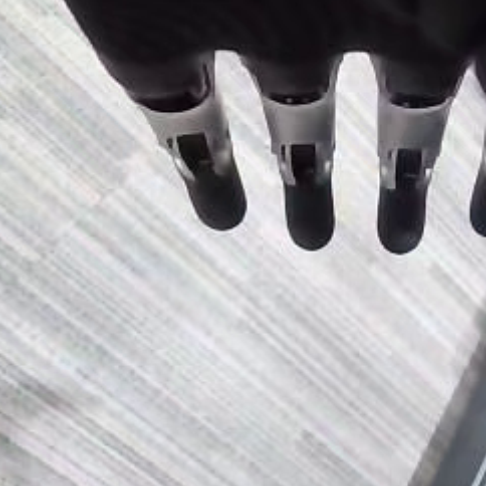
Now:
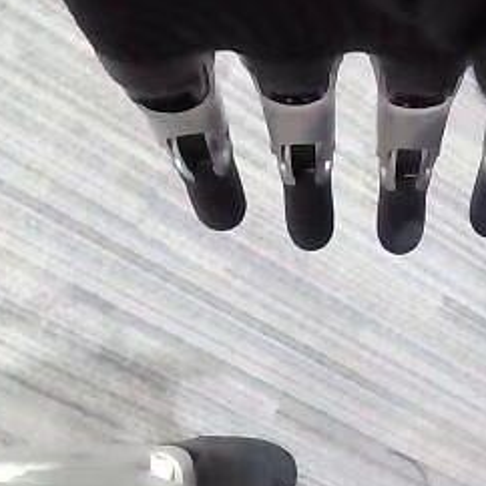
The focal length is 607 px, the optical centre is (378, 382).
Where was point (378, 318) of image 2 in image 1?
[233, 444]
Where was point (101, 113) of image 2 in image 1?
out of view
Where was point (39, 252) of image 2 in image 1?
out of view
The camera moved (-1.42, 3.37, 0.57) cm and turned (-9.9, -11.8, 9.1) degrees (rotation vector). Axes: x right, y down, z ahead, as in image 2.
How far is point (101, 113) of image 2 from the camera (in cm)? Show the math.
Same point in image 1: out of view, so can't triangulate
Depth by eye ≈ 55.6 cm
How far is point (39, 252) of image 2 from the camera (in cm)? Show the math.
Same point in image 1: out of view, so can't triangulate
Depth by eye ≈ 52.7 cm
